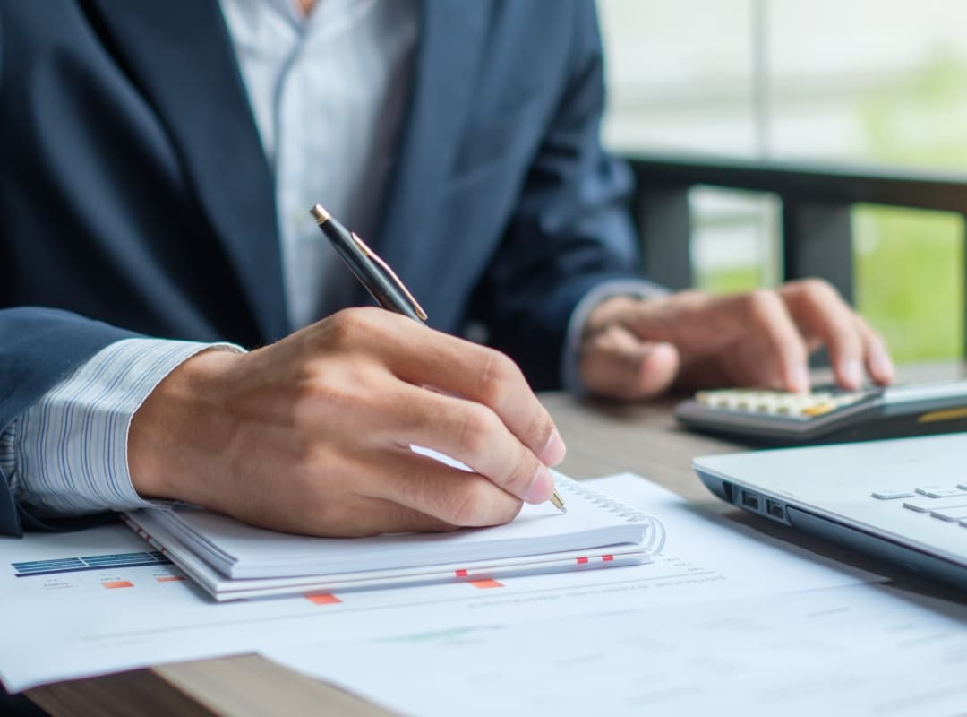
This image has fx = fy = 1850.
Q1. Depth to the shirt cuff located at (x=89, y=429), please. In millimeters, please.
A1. 621 millimeters from the camera.

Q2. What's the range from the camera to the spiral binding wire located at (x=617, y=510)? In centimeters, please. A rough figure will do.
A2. The spiral binding wire located at (x=617, y=510) sits about 61 centimeters away.

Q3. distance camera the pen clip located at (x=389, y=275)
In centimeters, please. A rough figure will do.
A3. Close to 65 centimeters.

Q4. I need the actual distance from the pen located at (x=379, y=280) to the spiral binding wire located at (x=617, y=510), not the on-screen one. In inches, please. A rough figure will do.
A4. Close to 5 inches.

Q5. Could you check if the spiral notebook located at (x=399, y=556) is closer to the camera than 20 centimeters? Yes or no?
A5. no

